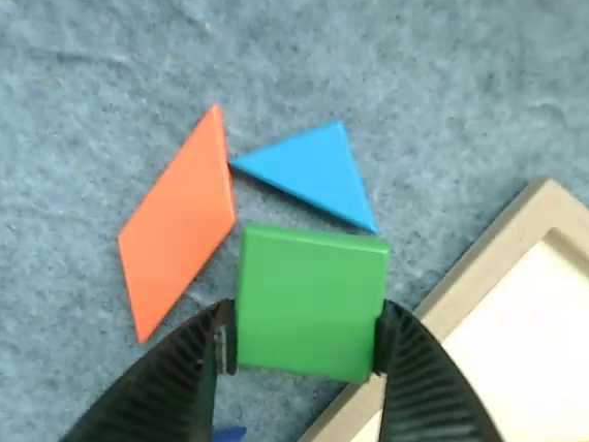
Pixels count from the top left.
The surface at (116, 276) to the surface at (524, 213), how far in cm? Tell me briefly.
Around 12.4 centimetres.

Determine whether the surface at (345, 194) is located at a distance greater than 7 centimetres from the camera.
Yes.

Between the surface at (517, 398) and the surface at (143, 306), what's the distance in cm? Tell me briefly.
Around 12.0 centimetres.

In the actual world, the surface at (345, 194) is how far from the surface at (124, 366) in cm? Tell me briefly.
I'd say 9.3 centimetres.

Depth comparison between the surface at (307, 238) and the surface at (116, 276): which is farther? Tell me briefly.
The surface at (116, 276) is the more distant one.

